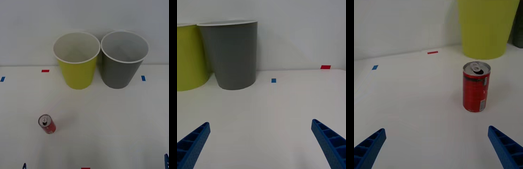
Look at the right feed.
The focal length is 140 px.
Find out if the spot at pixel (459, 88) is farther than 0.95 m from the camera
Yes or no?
no

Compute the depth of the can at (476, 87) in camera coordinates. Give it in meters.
0.265 m

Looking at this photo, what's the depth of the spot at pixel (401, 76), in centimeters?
47.3 cm

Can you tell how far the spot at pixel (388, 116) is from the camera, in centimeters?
32.4 cm

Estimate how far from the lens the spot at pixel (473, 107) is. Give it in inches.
11.7 in

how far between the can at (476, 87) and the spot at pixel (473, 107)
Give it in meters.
0.054 m

